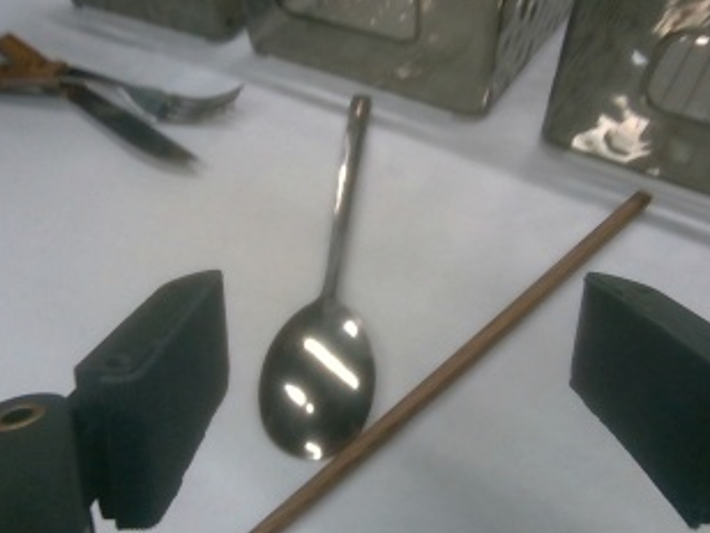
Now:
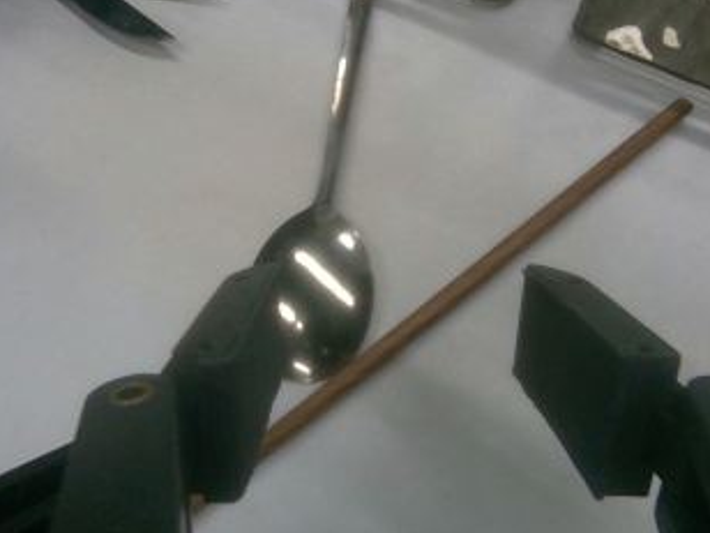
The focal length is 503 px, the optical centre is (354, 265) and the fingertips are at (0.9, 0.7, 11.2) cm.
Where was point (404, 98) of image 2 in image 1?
[397, 200]
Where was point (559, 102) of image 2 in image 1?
[533, 198]
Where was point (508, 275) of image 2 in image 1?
[501, 350]
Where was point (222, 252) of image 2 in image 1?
[237, 345]
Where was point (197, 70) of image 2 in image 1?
[217, 185]
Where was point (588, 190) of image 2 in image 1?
[566, 273]
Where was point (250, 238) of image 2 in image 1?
[262, 331]
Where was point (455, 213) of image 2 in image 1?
[447, 299]
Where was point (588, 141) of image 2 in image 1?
[563, 231]
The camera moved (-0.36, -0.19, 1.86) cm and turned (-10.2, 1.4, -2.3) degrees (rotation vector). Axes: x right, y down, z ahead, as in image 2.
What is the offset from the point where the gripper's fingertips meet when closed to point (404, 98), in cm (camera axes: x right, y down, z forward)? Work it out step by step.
Same point in image 1: (397, 200)
Lens distortion: small
With the camera's turn undone = (397, 200) rotated by (10.2, -1.4, 2.3) degrees = (391, 108)
Shift in x = 391 − 404 = -13 px
Pixels from centre = 391 − 354 = 37 px
Depth = (focal length × move right − pixels from centre × move ahead) / shift = (503 × (-0.36) − 37 × 1.86) / (-13) = (-181.08 − 68.82) / (-13) = -249.9 / (-13) = 19.2 cm
Right of the camera = (x − centre x) × depth / focal length = (404 − 354) × 19.2 / 503 = 1.9 cm
Down from the camera = (y − centre y) × depth / focal length = (98 − 265) × 19.2 / 503 = -6.4 cm
From the fingertips = (right, down, depth) − fingertips = (1.9, -6.4, 19.2) − (0.9, 0.7, 11.2) = (1.0, -7.1, 8.0) cm
If I closed now, would that point be between the fingertips? no
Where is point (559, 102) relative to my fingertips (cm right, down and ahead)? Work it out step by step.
Same point in image 1: (533, 198)
Lens distortion: small
With the camera's turn undone = (533, 198) rotated by (10.2, -1.4, 2.3) degrees = (530, 112)
Shift in x = 530 − 559 = -29 px
Pixels from centre = 530 − 354 = 176 px
Depth = (focal length × move right − pixels from centre × move ahead) / shift = (503 × (-0.36) − 176 × 1.86) / (-29) = (-181.08 − 327.36) / (-29) = -508.44 / (-29) = 17.5 cm
Right of the camera = (x − centre x) × depth / focal length = (559 − 354) × 17.5 / 503 = 7.1 cm
Down from the camera = (y − centre y) × depth / focal length = (102 − 265) × 17.5 / 503 = -5.7 cm
From the fingertips = (right, down, depth) − fingertips = (7.1, -5.7, 17.5) − (0.9, 0.7, 11.2) = (6.2, -6.4, 6.3) cm
If I closed now, would that point be between the fingertips? no
